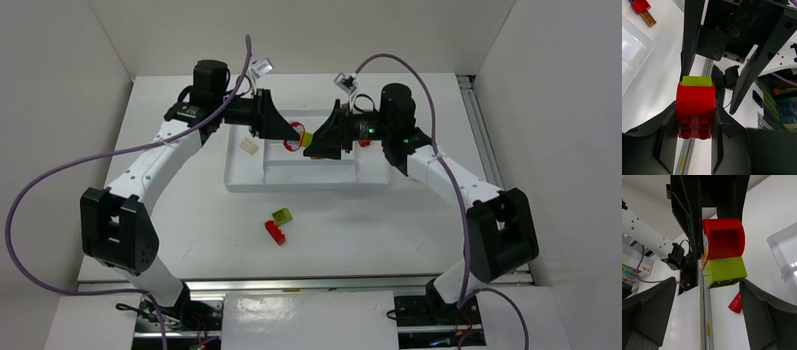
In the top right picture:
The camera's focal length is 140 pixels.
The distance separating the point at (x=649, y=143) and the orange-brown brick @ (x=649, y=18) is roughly 20.4 inches.
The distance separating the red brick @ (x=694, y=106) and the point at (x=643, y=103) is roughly 12.6 inches.
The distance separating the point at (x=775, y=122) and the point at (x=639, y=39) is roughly 155.7 inches.
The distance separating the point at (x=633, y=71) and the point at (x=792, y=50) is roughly 18.4 inches.
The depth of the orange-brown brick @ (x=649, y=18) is 18.5 inches.
